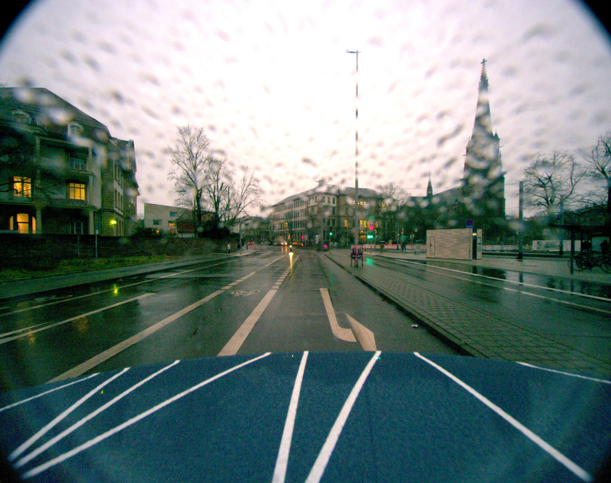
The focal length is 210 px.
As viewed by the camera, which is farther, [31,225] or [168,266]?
[31,225]

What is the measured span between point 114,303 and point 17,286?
572 centimetres

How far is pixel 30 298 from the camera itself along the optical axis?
695cm

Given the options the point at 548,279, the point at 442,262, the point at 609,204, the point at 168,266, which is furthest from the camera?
the point at 609,204

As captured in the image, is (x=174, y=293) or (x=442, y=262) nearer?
(x=174, y=293)

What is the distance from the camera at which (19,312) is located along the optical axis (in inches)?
229

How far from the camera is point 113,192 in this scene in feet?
104

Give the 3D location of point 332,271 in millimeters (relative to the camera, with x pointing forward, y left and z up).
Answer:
(12403, -1460, -1565)

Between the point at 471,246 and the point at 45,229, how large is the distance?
48796 mm

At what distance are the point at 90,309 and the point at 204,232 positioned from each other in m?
26.7

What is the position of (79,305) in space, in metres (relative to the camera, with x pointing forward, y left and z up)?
(6.35, 6.72, -1.82)

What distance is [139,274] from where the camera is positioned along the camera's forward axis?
1198 centimetres

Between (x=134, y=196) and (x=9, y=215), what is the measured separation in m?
27.5

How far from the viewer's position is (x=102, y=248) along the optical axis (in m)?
21.8

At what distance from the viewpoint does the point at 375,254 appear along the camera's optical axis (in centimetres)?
2920

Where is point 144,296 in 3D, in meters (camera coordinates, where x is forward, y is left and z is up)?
(7.30, 5.52, -1.79)

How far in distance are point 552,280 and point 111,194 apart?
45.9 m

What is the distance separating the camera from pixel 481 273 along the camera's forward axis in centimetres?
1958

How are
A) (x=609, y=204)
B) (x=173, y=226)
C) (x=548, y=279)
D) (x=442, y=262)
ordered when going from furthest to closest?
(x=173, y=226) > (x=609, y=204) > (x=442, y=262) > (x=548, y=279)

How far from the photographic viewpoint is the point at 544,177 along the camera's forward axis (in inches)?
1654

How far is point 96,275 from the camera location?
11.3 metres

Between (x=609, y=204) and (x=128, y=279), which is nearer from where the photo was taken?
(x=128, y=279)

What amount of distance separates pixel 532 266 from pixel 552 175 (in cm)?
4860
